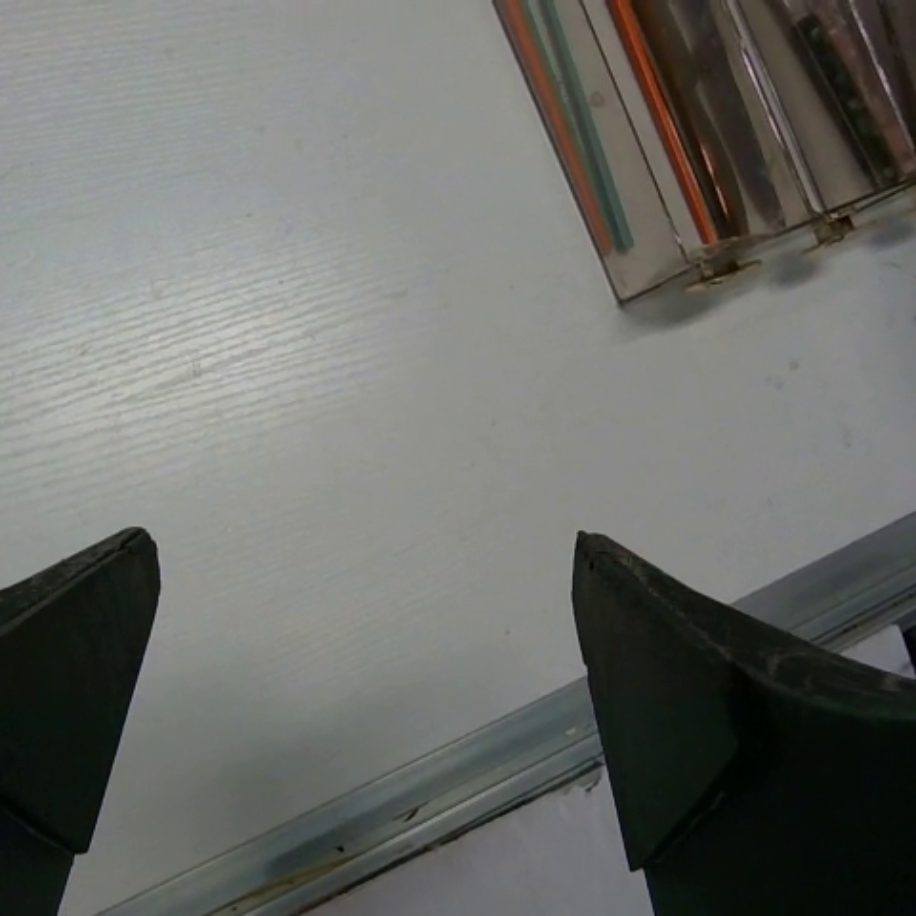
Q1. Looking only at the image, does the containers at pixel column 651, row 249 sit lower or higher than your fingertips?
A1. Higher.

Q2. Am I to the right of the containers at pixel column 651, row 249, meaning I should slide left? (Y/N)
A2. N.

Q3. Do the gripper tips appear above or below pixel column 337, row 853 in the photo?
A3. Above.

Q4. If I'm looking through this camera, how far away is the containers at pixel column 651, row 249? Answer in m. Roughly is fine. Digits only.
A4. 0.41

